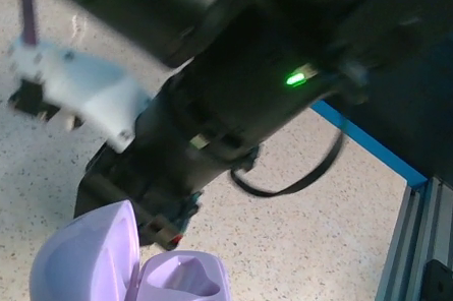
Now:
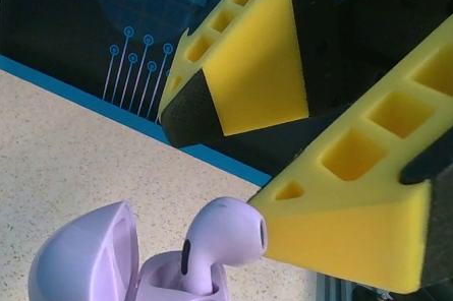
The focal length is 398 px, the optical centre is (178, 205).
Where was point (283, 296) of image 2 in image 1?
[353, 246]
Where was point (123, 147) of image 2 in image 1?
hidden
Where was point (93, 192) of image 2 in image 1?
hidden
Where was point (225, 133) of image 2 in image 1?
moved
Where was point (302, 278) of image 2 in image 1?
[376, 236]
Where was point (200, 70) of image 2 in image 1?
out of view
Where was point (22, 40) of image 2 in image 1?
out of view
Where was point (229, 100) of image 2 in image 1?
out of view
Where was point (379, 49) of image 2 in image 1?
out of view
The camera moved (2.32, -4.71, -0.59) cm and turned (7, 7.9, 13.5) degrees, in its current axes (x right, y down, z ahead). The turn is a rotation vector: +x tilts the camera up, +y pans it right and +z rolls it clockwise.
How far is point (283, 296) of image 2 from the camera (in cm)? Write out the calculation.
In image 1: (353, 246)
Lens distortion: small
Without the rotation = (353, 246) rotated by (-7, -7.9, -13.5) degrees = (303, 258)
Parallax in y = 258 - 296 = -38 px
Pixels from centre = 258 - 205 = 53 px
Depth = (focal length * move down - pixels from centre * move ahead) / parallax = (398 * (-4.71) - 53 * (-0.59)) / (-38) = (-1874.58 - (-31.27)) / (-38) = -1843.31 / (-38) = 48.5 cm
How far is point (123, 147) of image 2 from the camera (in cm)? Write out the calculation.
In image 1: hidden, so can't triangulate
Depth by eye: about 62.8 cm
